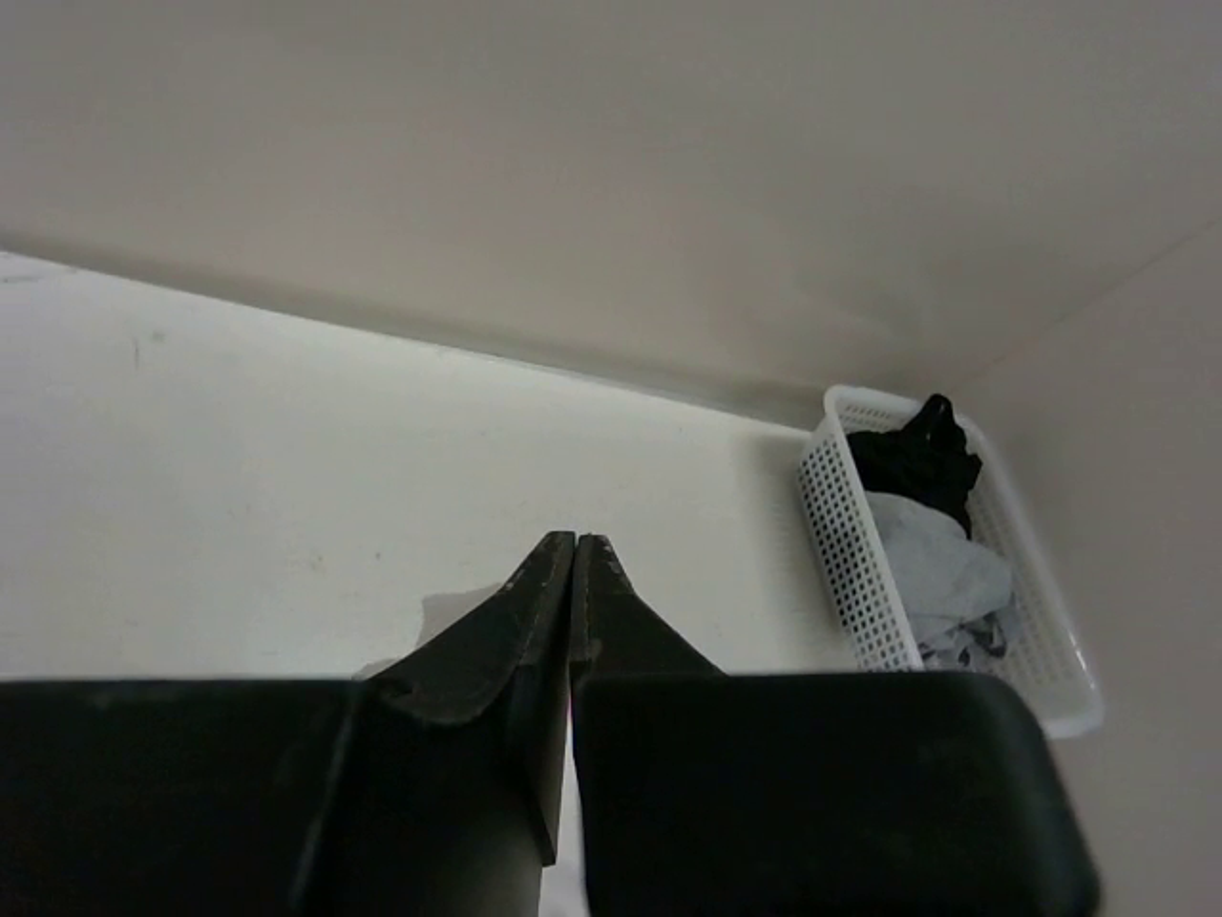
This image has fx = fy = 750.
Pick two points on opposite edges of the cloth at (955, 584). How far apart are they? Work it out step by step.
Real size: about 17.3 cm
Edges: (929, 508), (983, 661)
Size in the image = sqrt((983 - 929)^2 + (661 - 508)^2) = 162 px
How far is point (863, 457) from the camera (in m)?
0.755
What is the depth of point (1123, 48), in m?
0.486
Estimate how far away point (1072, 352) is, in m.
0.777
